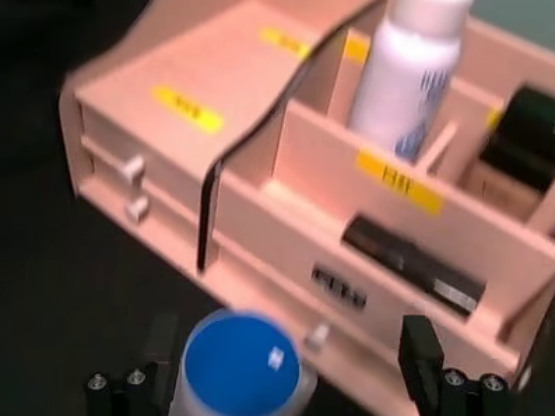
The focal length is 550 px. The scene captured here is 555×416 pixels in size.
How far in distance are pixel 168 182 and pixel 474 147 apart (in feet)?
0.579

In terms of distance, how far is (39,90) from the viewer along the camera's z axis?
43.7 cm

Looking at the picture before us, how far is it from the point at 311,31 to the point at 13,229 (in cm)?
24.6

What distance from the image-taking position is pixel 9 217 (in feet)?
1.147

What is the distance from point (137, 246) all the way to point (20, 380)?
0.100m

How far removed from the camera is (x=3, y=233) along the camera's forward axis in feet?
1.117

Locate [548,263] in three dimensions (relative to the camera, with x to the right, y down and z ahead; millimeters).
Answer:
(126, 25, 260)

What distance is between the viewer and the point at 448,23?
24.3 cm

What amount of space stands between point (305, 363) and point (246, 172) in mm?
109

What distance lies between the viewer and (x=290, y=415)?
0.252 metres

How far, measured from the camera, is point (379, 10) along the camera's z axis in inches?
13.66

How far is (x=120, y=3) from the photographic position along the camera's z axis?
547 millimetres

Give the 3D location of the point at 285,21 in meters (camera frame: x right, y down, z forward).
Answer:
(0.006, -0.140, 0.403)

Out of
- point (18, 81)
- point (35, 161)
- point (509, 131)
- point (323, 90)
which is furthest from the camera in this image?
point (18, 81)

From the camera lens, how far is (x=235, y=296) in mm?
333

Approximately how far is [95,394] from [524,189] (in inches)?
8.99

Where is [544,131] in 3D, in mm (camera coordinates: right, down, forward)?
(125, -36, 257)

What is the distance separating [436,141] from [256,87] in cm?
11.6

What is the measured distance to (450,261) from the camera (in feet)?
0.969

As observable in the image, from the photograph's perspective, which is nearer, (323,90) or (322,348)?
(322,348)

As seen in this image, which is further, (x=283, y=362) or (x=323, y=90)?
(x=323, y=90)

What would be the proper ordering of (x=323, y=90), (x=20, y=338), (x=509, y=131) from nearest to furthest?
(x=509, y=131), (x=20, y=338), (x=323, y=90)
